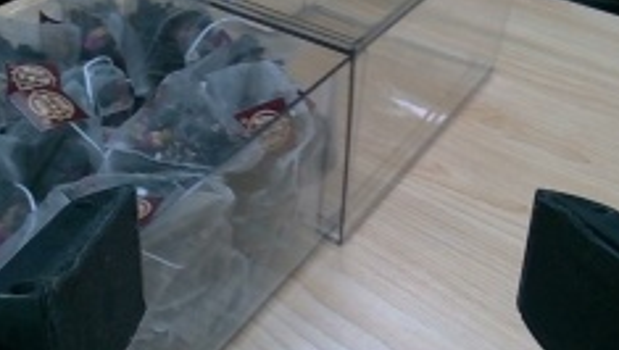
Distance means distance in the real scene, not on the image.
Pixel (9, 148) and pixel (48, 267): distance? The straight-line distance between pixel (9, 148) and pixel (48, 267) is 5.5 inches.
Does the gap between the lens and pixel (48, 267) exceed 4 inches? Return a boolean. False
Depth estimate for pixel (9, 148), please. Looking through the camera, pixel (9, 148) is about 7.4 inches away.
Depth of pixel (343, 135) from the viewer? The estimated depth of pixel (343, 135) from the camera is 9.3 inches.
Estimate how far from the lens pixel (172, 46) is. In camera coordinates, pixel (172, 46) has a depth of 9.4 inches.
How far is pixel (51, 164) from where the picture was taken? Measured from the camera, pixel (51, 164) is 7.6 inches away.
